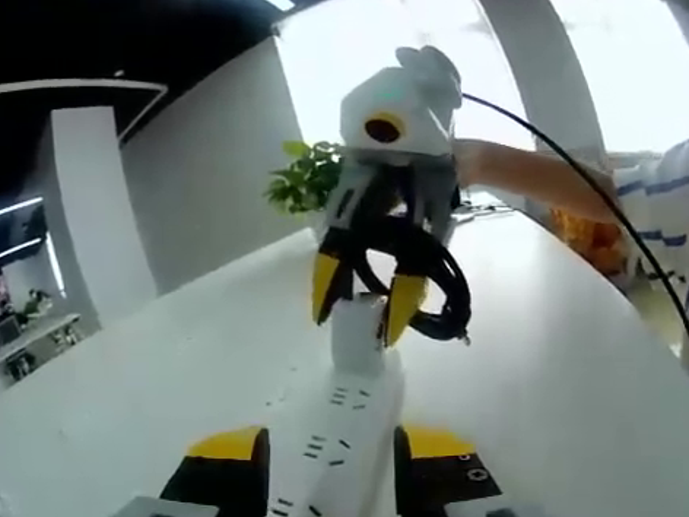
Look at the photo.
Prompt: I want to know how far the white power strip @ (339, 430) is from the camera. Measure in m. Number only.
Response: 0.192

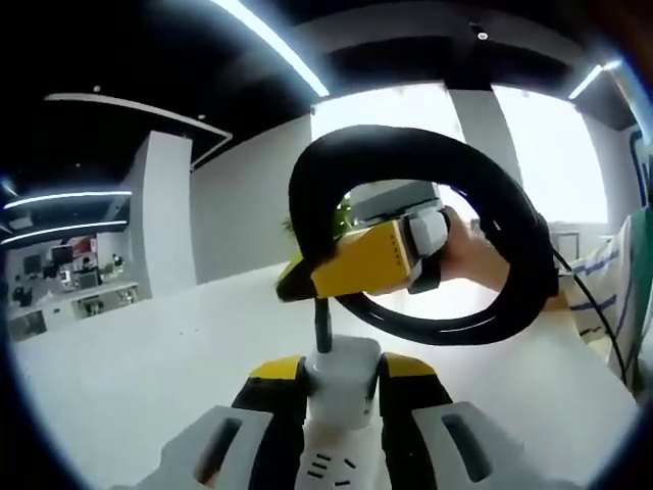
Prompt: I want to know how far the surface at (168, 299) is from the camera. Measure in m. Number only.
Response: 0.567

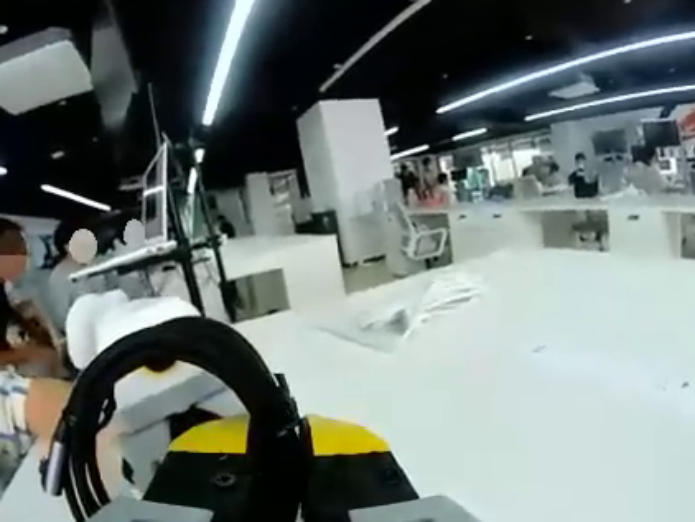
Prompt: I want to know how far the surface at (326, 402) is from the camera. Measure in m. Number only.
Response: 0.341

